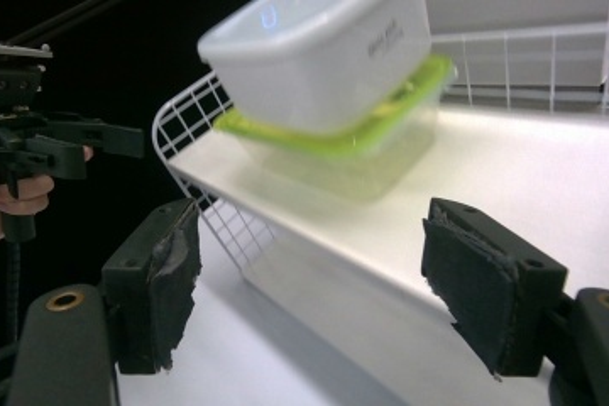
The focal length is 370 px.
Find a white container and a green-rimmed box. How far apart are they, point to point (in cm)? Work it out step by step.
White container: pixel (308, 58), depth ≈ 17.9 cm
Green-rimmed box: pixel (354, 161), depth ≈ 19.8 cm
Gap across the image ≈ 5.5 cm
Depth gap = 19.8 - 17.9 = 1.9 cm
Straight-line distance = √(gap across the image² + depth gap²) = √(5.5² + 1.9²) = 5.8 cm
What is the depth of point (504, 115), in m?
0.24
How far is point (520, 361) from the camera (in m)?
0.07
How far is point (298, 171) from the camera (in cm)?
27.9
